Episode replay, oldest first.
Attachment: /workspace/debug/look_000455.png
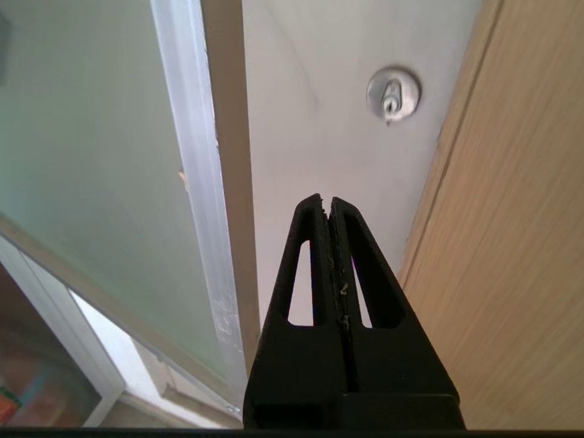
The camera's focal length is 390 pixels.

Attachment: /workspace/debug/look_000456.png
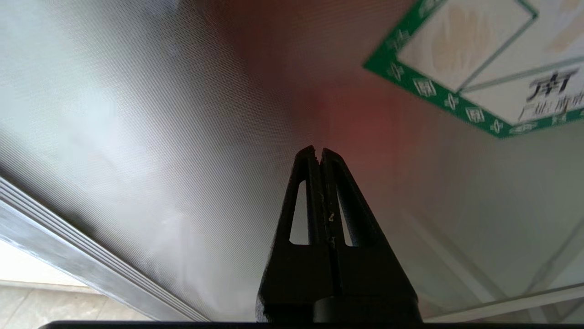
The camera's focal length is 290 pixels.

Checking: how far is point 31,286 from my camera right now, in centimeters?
174.3
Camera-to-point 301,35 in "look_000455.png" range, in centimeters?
36.4
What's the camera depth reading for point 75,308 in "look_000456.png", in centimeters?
156.4
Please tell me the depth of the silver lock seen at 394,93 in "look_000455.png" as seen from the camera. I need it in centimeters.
35.9
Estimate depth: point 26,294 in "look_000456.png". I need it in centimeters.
172.3
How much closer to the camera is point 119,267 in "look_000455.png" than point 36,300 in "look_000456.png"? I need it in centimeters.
128.3
